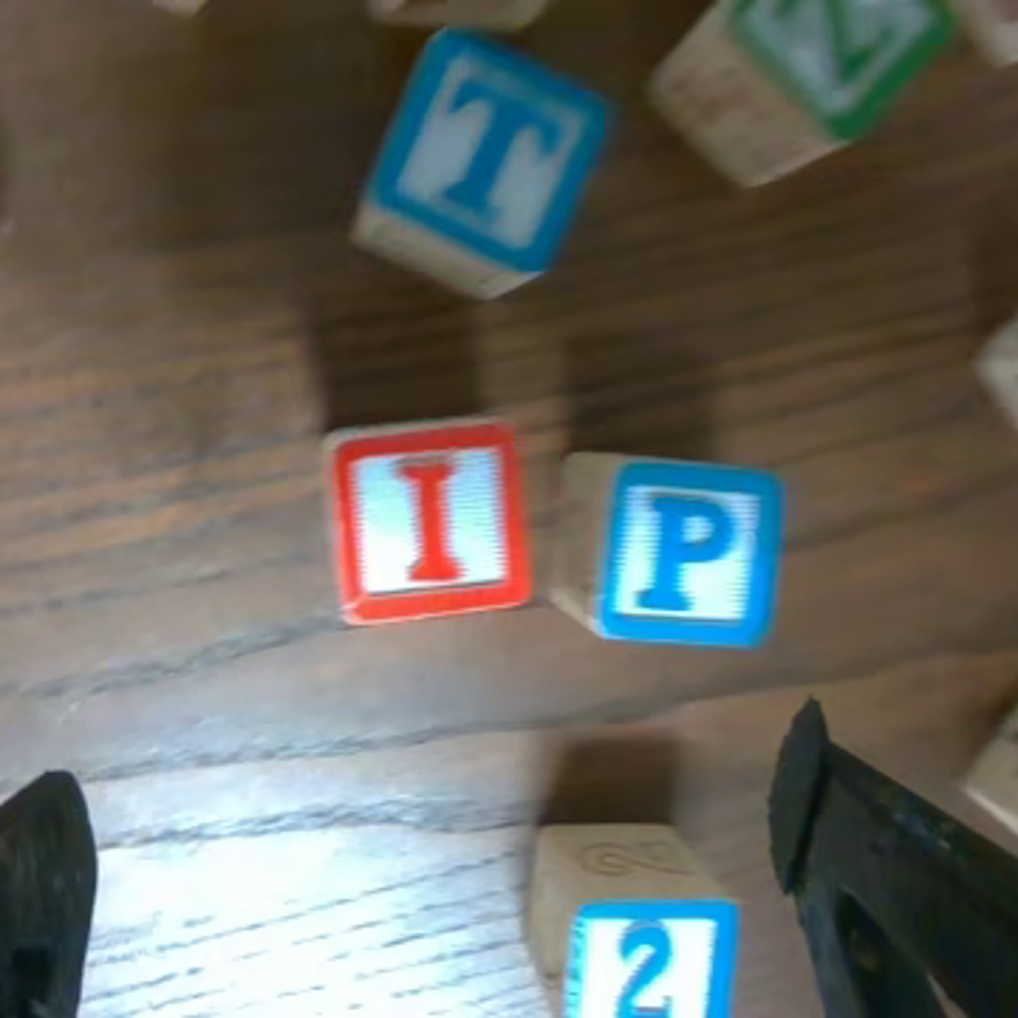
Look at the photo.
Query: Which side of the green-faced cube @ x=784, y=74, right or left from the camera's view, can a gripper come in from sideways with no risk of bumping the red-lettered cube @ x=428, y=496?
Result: right
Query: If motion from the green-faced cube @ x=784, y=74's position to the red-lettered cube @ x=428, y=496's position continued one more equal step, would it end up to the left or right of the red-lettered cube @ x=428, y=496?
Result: left
